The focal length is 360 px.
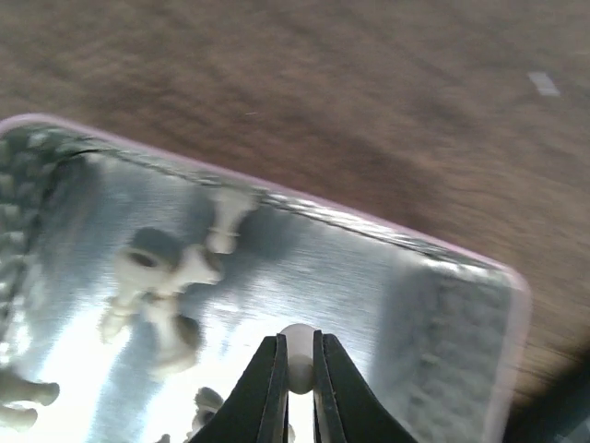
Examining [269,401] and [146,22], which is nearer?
[269,401]

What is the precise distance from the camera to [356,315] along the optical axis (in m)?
0.160

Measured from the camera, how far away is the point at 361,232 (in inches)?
6.24

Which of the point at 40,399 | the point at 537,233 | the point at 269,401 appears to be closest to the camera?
the point at 269,401

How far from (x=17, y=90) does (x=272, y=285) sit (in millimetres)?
124

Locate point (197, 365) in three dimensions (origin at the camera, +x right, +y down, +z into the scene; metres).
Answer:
(-0.041, 0.057, 0.147)

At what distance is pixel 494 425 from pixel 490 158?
0.395ft

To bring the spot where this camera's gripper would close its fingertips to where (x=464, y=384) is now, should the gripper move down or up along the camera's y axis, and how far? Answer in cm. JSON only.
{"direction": "down", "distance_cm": 2.7}

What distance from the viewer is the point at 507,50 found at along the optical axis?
183mm

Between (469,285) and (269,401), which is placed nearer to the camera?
(269,401)

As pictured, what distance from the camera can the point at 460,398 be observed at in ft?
0.455

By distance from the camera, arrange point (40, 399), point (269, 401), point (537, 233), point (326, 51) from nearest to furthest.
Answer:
point (269, 401) < point (40, 399) < point (326, 51) < point (537, 233)

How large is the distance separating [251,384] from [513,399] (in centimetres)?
17.4

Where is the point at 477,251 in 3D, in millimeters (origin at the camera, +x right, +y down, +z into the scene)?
(88, 13, 177)

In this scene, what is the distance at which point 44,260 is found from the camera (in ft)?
0.438

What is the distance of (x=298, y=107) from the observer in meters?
0.159

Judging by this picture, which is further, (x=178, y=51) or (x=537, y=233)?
(x=537, y=233)

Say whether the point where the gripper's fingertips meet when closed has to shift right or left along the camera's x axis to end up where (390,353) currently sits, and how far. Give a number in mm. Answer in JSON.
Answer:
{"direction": "right", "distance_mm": 41}

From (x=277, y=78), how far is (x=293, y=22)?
27 mm

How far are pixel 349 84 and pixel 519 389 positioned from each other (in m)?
0.173

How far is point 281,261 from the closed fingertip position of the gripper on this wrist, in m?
0.062

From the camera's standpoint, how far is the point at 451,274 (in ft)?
0.542

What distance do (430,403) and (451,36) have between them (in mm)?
172

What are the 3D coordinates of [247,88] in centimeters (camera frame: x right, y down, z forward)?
(-2.2, -5.9, 15.5)

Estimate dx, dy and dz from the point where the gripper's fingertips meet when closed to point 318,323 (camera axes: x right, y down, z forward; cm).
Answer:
(0.8, 0.8, 6.2)

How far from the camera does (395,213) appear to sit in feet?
0.552

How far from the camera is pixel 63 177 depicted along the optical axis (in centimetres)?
13.5
